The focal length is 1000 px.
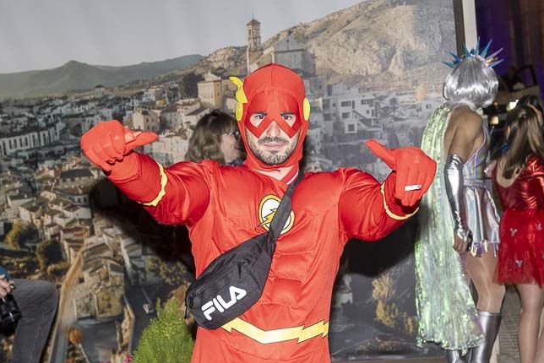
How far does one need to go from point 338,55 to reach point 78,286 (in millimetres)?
2194

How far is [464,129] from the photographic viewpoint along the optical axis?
219 inches

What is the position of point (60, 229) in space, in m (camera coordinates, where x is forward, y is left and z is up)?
(6.37, 1.34, -0.30)

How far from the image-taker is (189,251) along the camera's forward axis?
6267 mm

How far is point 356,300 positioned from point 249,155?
3015 millimetres

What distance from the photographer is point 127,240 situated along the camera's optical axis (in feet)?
20.7

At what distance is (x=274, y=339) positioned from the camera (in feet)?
10.2

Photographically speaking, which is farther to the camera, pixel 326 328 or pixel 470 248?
pixel 470 248

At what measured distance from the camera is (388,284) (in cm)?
617

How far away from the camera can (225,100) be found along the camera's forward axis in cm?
627

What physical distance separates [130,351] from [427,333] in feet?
6.26

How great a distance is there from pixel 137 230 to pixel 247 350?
10.8 feet

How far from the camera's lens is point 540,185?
18.8 ft

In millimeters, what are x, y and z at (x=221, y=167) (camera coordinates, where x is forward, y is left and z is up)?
(3316, 166, 46)

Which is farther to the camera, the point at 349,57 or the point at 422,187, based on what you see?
the point at 349,57

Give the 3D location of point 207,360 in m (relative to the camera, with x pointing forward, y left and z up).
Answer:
(3.18, 0.20, -0.57)

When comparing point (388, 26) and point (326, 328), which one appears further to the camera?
point (388, 26)

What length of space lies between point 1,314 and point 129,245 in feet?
4.71

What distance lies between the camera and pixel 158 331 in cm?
443

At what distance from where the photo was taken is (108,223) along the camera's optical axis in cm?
632

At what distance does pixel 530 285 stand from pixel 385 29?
5.76 ft
